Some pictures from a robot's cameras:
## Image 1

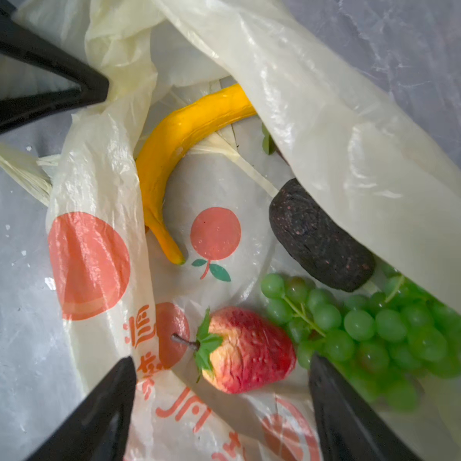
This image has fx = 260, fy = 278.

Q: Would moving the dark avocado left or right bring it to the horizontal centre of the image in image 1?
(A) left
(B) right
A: (A)
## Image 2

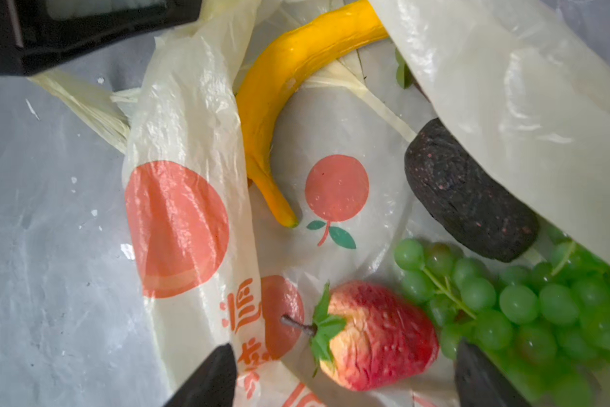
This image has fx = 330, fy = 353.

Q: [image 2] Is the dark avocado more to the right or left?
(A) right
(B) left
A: (A)
